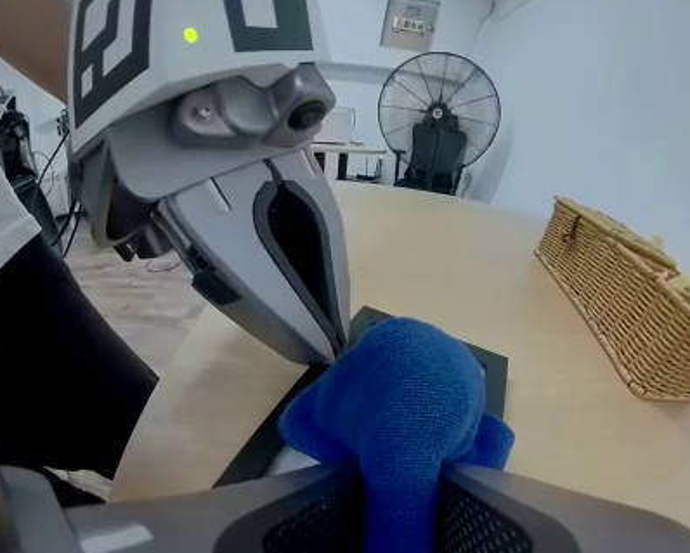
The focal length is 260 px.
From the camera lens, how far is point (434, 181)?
217.4cm

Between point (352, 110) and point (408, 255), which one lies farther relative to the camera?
point (352, 110)

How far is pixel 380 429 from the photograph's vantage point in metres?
0.08

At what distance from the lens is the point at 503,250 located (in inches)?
13.98

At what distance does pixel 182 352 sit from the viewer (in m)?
0.17

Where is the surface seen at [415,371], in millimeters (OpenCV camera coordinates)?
(24, 34, 86)

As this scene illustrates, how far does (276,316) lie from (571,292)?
1.078 feet

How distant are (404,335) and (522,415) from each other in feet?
0.35

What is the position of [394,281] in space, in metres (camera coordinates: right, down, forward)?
(0.047, 0.004, 0.253)

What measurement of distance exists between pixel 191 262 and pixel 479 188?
2.23 meters

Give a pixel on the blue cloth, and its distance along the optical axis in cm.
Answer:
[394,404], 8.3 cm

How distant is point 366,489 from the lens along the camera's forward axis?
7.1cm

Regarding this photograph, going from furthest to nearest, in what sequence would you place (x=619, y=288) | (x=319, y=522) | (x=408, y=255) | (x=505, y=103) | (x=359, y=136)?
(x=359, y=136) → (x=505, y=103) → (x=408, y=255) → (x=619, y=288) → (x=319, y=522)

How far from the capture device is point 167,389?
14.4 cm

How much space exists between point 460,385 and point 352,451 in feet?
0.17

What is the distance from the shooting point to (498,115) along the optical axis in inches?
63.13

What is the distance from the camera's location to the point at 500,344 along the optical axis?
17.7cm

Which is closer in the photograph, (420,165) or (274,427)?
(274,427)
